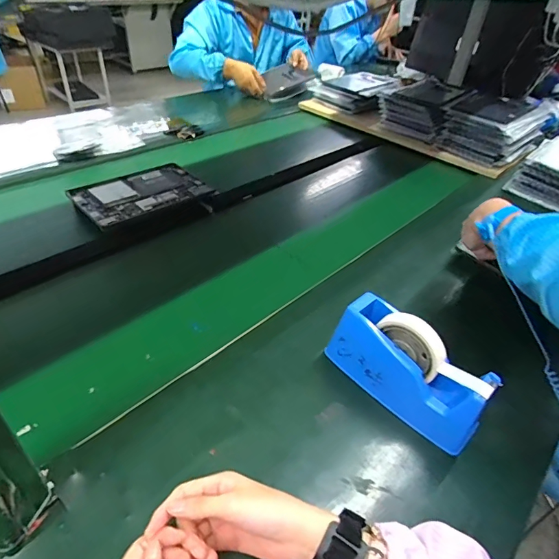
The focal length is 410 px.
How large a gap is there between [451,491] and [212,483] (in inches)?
10.81

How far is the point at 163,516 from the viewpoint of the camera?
353 millimetres

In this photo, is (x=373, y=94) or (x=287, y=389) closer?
(x=287, y=389)

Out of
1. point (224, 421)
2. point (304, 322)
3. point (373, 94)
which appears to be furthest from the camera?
point (373, 94)

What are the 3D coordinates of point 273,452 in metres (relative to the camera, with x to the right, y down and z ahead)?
(-0.007, 0.195, 0.459)

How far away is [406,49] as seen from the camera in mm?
1631

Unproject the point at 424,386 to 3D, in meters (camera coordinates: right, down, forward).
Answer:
(0.171, 0.126, 0.478)

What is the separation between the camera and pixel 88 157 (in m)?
0.937

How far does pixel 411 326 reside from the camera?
0.487 metres

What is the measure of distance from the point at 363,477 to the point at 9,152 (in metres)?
1.034

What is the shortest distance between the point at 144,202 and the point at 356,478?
0.606 meters

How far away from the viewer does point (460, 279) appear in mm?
777

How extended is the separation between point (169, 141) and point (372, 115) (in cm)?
60.1

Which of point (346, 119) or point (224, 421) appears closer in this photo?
point (224, 421)

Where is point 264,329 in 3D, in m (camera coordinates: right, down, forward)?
(-0.021, 0.073, 0.592)

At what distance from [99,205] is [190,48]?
0.955 metres

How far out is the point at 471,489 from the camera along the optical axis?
462 mm

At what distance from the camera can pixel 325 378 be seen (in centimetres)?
55.0

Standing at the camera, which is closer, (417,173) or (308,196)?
(308,196)

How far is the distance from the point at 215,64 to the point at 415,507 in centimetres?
142.0

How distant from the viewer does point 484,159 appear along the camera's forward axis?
3.397ft

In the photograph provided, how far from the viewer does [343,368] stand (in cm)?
55.3

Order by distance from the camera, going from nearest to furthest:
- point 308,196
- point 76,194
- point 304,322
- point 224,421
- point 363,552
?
1. point 363,552
2. point 224,421
3. point 304,322
4. point 76,194
5. point 308,196
